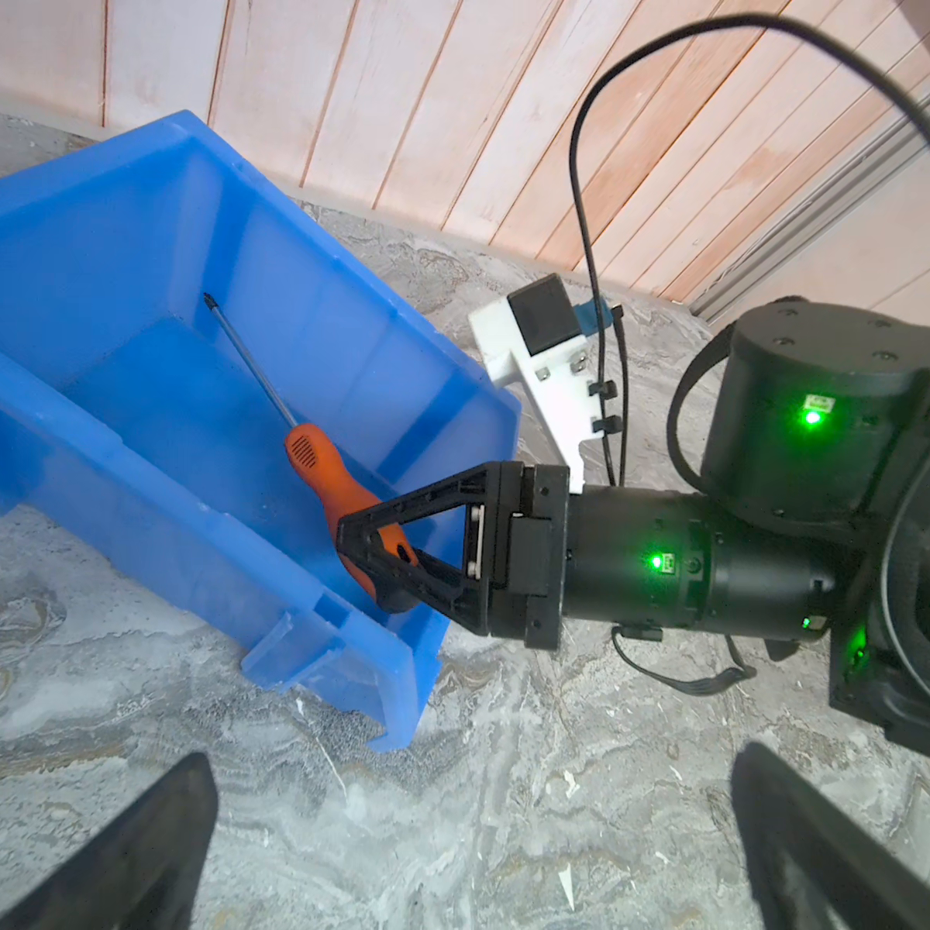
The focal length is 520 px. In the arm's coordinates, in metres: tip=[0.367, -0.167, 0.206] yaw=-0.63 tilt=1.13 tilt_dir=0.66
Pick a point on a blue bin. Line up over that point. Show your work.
Blue bin: pixel (9, 266)
Where the gripper would land: (247, 821)
Offset right in the picture ≈ -0.138 m
Offset up in the picture ≈ 0.157 m
Picture right, in the arm's axes = (cos(yaw), sin(yaw)) = (cos(-0.63), sin(-0.63)) = (0.808, -0.589)
Picture up, in the arm's axes = (-sin(yaw), cos(yaw)) = (0.589, 0.808)
Move = offset right · picture right + offset up · picture up = -0.138 · (0.808, -0.589) + 0.157 · (0.589, 0.808) = (-0.019, 0.208) m
Goal = tip + move = (0.367, -0.167) + (-0.019, 0.208) = (0.348, 0.041) m
Distance to move = √((-0.019)² + 0.208²) = 0.209 m
Lined up before the move (within 0.02 m)? 0.209 ≥ 0.02, so no
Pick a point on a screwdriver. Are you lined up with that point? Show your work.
Screwdriver: pixel (317, 466)
Where the gripper would land: (247, 821)
Offset right in the picture ≈ -0.011 m, ignoring height (the point only appears right of the landing spot because of the viewpoint)
Offset up in the picture ≈ 0.137 m
Picture right, in the arm's axes = (cos(yaw), sin(yaw)) = (cos(-0.63), sin(-0.63)) = (0.808, -0.589)
Picture up, in the arm's axes = (-sin(yaw), cos(yaw)) = (0.589, 0.808)
Move = offset right · picture right + offset up · picture up = -0.011 · (0.808, -0.589) + 0.137 · (0.589, 0.808) = (0.072, 0.117) m
Goal = tip + move = (0.367, -0.167) + (0.072, 0.117) = (0.439, -0.050) m
Distance to move = √(0.072² + 0.117²) = 0.137 m
Lined up (within 0.02 m)? 0.137 ≥ 0.02, so no
